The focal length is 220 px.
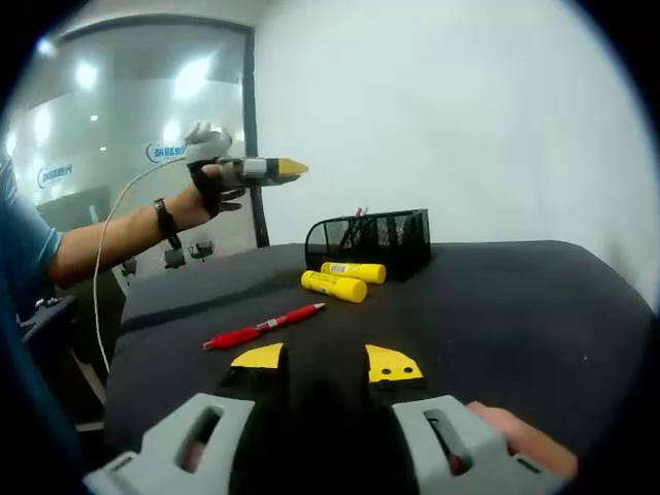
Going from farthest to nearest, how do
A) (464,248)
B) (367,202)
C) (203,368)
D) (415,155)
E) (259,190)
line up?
(259,190) > (367,202) > (415,155) > (464,248) > (203,368)

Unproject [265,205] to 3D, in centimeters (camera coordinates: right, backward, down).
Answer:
(-31.8, -106.7, -20.8)

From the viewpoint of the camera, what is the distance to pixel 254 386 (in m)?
0.070

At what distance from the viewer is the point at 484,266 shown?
293 millimetres

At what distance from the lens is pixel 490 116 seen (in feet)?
1.152

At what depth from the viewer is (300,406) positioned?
0.356 feet

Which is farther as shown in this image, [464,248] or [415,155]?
[415,155]

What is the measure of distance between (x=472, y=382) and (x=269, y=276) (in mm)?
412

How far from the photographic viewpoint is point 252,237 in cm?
108.7

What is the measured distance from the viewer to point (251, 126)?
100.9 centimetres

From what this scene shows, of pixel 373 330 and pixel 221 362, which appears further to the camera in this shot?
pixel 373 330

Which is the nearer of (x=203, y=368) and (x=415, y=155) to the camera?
(x=203, y=368)

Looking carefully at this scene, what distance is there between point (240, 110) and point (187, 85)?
37.3 centimetres

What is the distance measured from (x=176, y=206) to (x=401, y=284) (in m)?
0.335

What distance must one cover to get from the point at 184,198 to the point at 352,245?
0.336m

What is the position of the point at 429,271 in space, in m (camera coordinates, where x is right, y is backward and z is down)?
(0.167, -0.330, 0.041)

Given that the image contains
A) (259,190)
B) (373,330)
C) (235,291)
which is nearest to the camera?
(373,330)

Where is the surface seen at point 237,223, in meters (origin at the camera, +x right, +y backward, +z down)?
(-0.453, -1.027, -0.118)

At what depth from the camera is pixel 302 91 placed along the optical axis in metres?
0.745

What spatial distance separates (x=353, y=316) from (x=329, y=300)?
0.193ft

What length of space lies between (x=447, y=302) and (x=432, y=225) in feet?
1.263

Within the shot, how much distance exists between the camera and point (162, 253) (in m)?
0.752

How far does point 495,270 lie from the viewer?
26.3 cm
